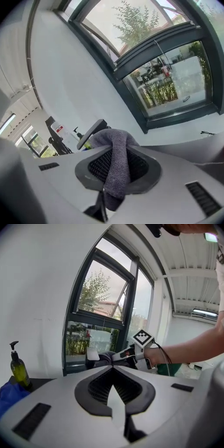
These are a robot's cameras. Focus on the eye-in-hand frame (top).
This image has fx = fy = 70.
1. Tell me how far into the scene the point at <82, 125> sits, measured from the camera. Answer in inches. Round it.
26
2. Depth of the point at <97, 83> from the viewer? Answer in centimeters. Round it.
40
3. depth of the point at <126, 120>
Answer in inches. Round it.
19
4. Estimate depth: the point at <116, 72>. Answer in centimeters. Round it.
46
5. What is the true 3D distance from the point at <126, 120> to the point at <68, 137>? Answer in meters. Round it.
1.70
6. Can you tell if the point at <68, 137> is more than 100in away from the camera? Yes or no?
No
